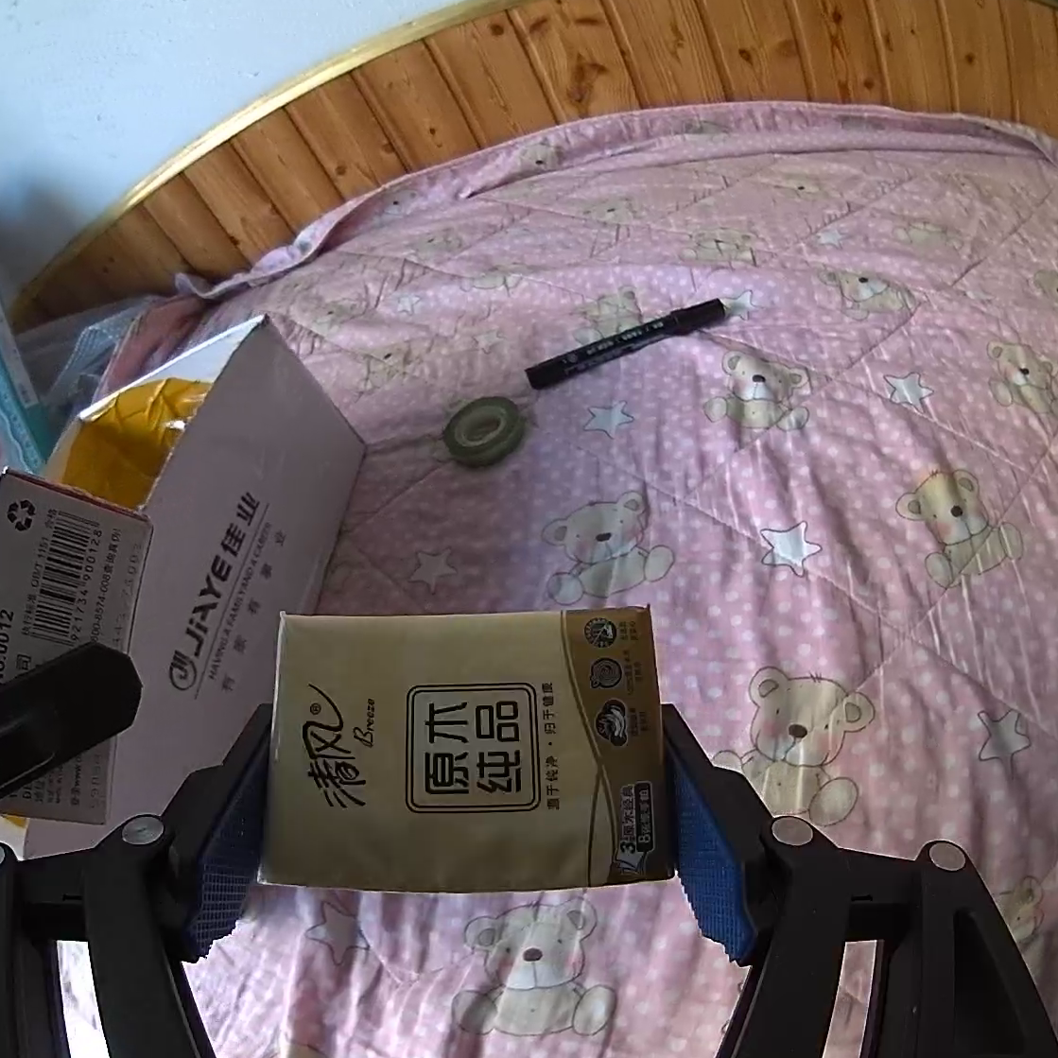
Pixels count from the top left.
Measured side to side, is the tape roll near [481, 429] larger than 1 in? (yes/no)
Yes
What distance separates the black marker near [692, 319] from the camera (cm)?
31.6 cm
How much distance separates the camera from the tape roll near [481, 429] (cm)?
34.5 cm
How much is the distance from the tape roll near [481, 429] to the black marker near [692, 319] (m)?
0.150 m
